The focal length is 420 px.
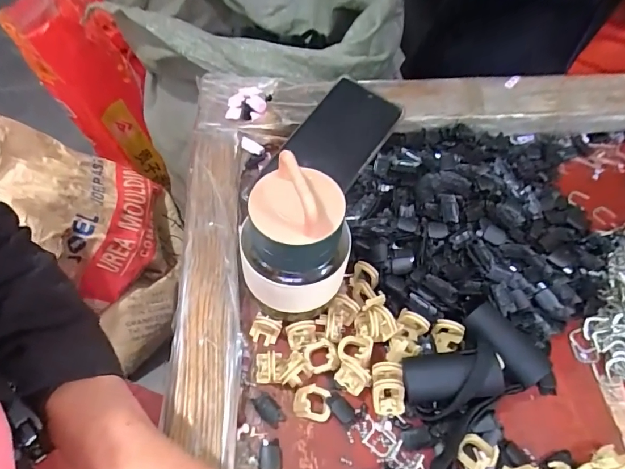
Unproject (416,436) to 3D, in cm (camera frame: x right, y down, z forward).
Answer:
(7.1, 13.8, 29.1)

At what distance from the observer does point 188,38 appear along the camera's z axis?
50.7cm

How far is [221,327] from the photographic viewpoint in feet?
1.027

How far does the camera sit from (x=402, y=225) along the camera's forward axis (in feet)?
1.157

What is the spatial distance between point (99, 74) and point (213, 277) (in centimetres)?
60.8

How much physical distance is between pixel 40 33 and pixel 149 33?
9.12 inches

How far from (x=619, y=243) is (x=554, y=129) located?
0.438 ft

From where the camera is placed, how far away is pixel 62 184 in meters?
0.703

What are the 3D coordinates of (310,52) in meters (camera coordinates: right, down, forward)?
(-0.003, -0.218, 0.506)

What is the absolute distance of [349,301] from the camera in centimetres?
32.3

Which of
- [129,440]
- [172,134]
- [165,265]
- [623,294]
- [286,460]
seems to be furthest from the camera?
[165,265]

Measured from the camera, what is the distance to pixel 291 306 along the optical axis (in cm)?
30.0

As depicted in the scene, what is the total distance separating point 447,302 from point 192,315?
19.3 centimetres

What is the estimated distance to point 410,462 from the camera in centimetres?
28.2

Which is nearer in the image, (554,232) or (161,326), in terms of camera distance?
(554,232)

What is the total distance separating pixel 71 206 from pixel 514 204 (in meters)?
0.691

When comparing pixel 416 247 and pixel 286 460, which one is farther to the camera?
pixel 416 247

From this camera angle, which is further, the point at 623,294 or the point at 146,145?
the point at 146,145

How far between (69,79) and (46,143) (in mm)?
117

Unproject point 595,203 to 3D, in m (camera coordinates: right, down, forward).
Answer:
(0.269, -0.029, 0.414)

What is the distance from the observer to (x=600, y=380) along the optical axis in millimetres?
322

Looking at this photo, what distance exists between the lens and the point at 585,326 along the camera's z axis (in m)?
0.339

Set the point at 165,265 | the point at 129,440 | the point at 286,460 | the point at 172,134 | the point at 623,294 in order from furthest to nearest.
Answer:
the point at 165,265 > the point at 172,134 > the point at 623,294 > the point at 286,460 > the point at 129,440
